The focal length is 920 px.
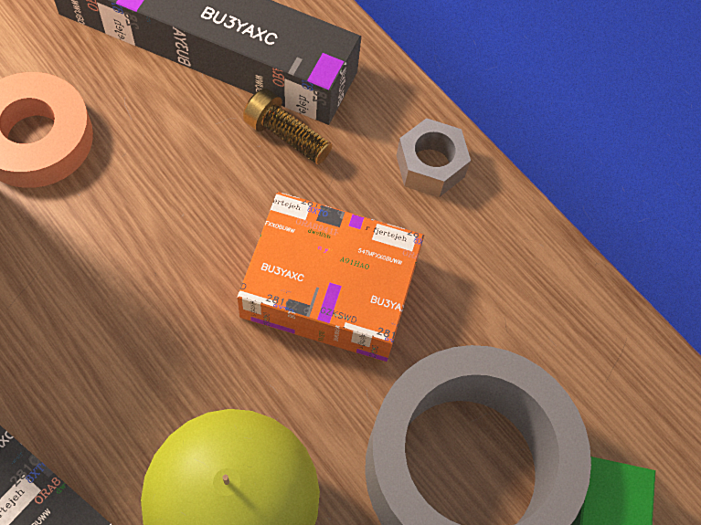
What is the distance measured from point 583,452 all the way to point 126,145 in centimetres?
31.9

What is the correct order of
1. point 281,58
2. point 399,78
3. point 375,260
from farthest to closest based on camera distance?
point 399,78
point 281,58
point 375,260

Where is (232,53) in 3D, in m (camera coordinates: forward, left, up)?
(0.550, 0.070, 0.125)

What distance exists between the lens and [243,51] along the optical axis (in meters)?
0.55

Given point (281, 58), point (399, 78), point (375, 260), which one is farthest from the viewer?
point (399, 78)

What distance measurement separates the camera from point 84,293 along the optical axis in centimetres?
51.9

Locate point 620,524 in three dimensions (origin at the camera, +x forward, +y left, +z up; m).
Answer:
(0.453, -0.133, -0.129)

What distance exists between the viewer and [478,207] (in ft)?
1.83

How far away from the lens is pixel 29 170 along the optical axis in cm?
52.8

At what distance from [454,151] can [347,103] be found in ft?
0.26

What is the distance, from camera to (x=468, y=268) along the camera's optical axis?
540 millimetres

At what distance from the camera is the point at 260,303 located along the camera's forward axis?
1.606 feet

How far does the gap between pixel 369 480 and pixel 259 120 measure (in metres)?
0.22

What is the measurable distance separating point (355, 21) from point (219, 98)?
0.352 feet

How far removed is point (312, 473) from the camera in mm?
432

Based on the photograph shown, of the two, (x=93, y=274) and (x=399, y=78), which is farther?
(x=399, y=78)

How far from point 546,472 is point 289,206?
0.20 m

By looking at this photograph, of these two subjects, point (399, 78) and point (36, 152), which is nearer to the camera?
point (36, 152)

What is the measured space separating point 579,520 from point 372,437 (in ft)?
0.36

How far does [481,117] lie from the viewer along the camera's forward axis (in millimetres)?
1466

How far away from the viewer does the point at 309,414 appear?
0.50 m

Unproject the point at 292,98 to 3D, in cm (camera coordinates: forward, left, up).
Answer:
(56.5, 3.5, 10.1)
